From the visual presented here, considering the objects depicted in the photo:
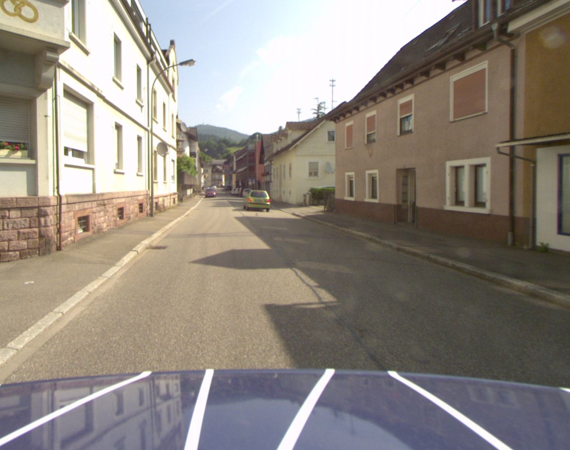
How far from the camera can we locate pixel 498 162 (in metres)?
10.4

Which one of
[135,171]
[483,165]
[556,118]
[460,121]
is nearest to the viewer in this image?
[556,118]

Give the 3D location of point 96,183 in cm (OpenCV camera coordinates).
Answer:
(-571, -124, 976)

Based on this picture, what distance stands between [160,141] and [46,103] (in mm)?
14416

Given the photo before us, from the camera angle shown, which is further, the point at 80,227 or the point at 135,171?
the point at 135,171

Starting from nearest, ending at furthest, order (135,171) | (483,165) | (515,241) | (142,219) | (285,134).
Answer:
(515,241) < (483,165) < (135,171) < (142,219) < (285,134)

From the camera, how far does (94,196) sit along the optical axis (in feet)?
31.8

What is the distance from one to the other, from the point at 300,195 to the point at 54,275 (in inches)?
1065

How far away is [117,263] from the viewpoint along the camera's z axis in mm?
7368

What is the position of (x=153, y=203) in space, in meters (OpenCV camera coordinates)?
(-6.71, -1.05, 16.92)

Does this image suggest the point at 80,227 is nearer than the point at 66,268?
No

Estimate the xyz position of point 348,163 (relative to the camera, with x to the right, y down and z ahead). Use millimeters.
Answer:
(3136, -3324, 19900)

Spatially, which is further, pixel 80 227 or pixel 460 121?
pixel 460 121

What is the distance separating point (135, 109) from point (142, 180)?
340 cm

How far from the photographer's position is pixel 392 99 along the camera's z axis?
15.1 metres

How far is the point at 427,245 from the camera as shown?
11.3 metres

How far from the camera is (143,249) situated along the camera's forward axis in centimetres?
893

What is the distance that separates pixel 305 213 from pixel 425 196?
32.6 ft

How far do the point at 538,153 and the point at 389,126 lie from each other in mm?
6749

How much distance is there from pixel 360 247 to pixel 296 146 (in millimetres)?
21515

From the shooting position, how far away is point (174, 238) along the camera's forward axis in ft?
38.1

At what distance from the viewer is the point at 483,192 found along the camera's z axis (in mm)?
11431

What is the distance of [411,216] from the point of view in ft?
50.5
